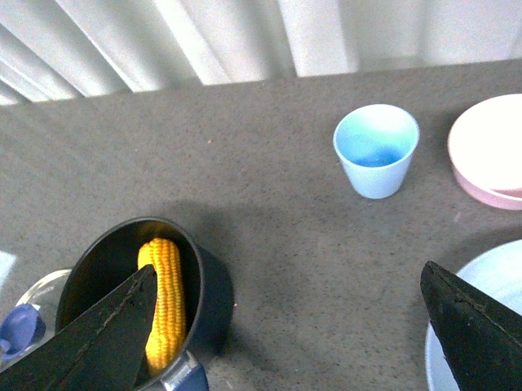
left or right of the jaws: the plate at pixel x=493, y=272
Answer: Right
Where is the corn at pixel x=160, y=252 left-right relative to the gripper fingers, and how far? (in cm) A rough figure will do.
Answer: Left by 12 cm
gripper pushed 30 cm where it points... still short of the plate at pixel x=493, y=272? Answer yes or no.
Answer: No
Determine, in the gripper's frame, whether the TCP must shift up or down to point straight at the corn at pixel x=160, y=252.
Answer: Down
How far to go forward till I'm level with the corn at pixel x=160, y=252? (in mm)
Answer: 209 mm
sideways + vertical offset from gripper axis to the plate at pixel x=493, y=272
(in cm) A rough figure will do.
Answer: Right by 19 cm; down by 12 cm
